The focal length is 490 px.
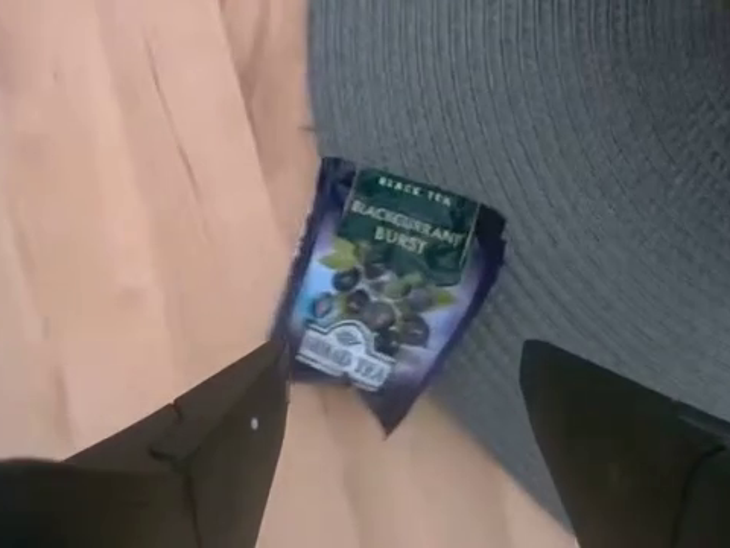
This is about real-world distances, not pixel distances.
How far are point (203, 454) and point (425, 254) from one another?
9.9cm

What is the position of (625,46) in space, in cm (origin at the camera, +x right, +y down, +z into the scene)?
(8.0, -7.0, 15.1)

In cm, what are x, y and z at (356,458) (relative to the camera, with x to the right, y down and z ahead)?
(-0.3, 6.1, 16.1)

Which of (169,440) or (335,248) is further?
(335,248)

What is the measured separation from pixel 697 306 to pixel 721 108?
5.9cm

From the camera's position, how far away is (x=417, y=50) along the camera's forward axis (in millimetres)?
161

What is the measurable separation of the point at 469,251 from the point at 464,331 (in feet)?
0.075

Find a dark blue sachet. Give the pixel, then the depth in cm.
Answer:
(387,293), 14.7 cm

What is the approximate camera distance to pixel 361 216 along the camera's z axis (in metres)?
0.155

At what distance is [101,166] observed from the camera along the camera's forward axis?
7.03 inches

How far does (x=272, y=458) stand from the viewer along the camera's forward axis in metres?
0.092

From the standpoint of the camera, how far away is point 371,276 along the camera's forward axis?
5.94 inches

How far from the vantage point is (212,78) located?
17.3 cm

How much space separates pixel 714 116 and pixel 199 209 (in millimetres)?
166

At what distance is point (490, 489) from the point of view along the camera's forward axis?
15.5cm

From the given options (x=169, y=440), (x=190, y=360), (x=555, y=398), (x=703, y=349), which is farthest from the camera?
(x=190, y=360)

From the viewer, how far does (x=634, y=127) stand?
15.0cm

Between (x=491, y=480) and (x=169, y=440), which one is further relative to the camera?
(x=491, y=480)
